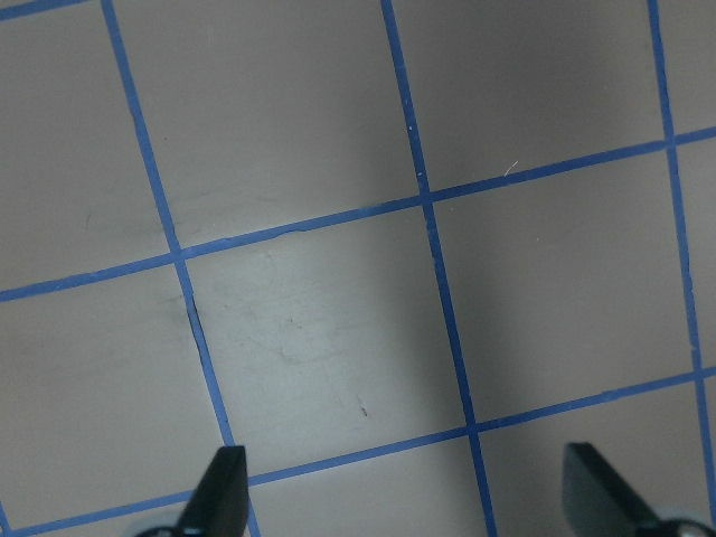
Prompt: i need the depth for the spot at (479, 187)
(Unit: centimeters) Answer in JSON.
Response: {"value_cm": 49.3}

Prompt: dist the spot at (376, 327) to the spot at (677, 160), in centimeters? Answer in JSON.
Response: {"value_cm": 33.3}

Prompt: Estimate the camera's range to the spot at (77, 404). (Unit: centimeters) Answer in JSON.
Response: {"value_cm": 50.3}

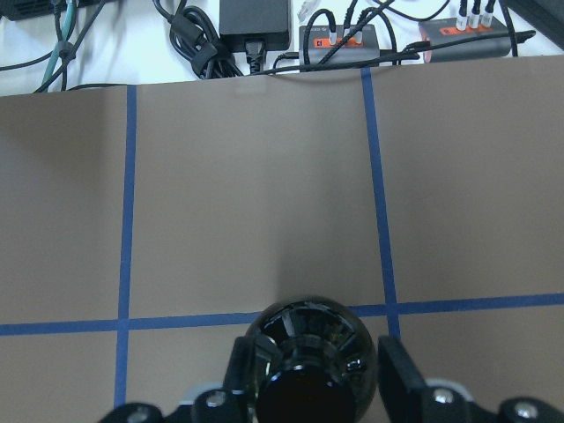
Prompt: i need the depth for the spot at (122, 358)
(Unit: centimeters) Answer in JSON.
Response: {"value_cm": 35.9}

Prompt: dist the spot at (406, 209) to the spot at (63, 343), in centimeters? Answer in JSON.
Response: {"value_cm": 33.5}

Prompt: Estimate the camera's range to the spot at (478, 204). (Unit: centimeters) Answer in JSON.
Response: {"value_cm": 37.8}

